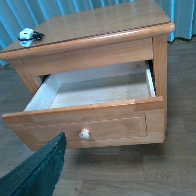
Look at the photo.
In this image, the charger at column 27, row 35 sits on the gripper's left.
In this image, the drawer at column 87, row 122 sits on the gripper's left.
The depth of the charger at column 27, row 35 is 41.9 cm.
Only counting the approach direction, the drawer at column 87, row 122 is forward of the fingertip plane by 22.0 cm.
